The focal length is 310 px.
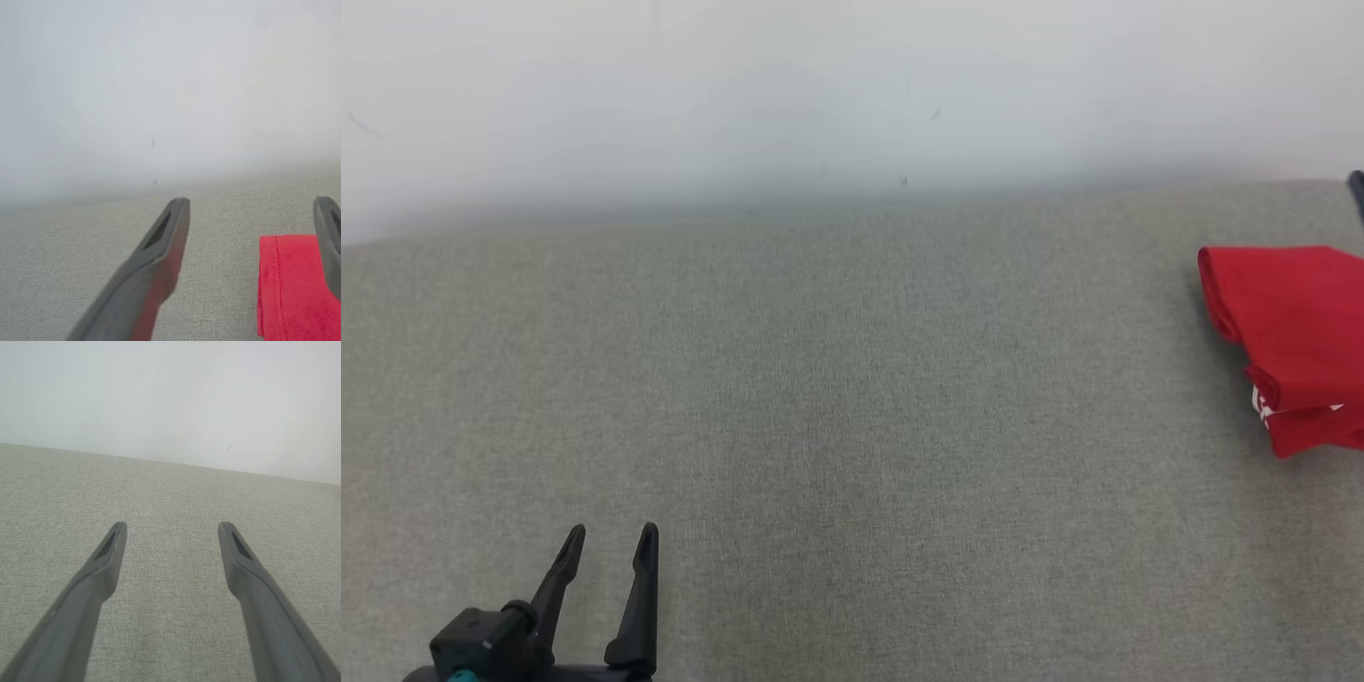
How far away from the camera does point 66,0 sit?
0.411 meters

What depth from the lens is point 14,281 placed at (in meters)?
0.405

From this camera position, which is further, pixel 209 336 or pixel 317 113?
pixel 317 113

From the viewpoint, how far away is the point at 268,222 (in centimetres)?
35.4

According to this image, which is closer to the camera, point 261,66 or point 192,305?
point 192,305

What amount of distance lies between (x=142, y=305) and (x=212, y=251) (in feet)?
0.926

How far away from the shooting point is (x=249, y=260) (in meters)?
0.324

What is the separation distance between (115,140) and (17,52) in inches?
6.73

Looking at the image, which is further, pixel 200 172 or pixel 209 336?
pixel 200 172

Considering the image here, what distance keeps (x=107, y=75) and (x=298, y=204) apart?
1.029ft

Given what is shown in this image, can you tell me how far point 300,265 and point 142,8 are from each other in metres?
0.343

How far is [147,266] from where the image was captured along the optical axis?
85mm

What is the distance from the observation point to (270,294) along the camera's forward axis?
0.808 ft

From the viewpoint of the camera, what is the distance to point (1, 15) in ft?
1.449

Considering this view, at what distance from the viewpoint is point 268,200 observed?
38.3cm

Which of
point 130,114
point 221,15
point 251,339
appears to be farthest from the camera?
point 130,114

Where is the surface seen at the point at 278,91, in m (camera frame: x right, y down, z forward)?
(0.150, -0.114, 0.427)

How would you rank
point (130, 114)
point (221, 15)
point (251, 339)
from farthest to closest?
point (130, 114), point (221, 15), point (251, 339)

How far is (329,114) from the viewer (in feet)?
1.419

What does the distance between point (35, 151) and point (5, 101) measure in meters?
0.094

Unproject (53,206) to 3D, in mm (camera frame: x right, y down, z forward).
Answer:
(-219, 70, 690)

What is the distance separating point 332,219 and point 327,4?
358 millimetres

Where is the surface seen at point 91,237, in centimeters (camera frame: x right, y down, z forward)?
(-9.3, 8.3, 42.5)
